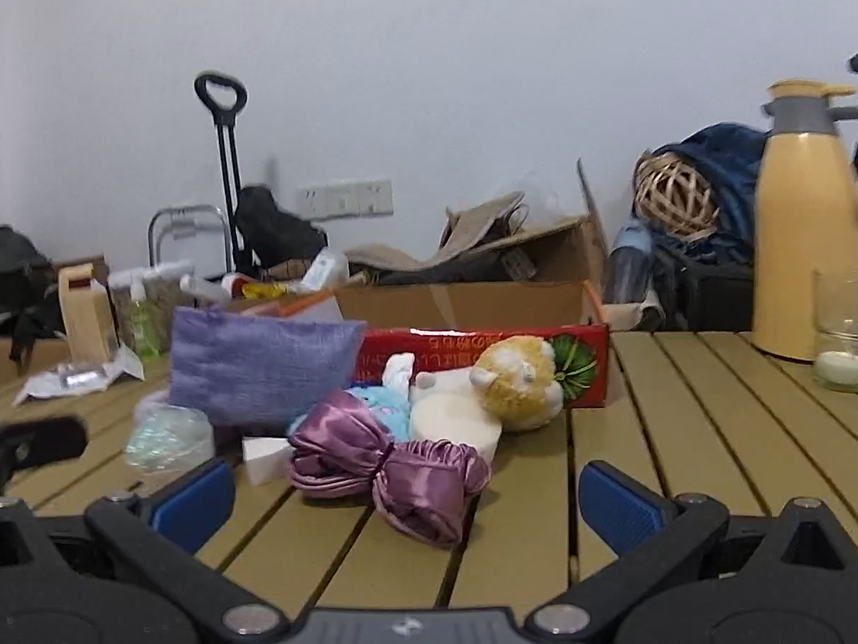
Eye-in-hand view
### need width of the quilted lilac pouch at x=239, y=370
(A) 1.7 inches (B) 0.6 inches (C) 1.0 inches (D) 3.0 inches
(D)

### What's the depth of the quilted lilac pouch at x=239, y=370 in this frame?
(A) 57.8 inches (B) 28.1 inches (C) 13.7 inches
(C)

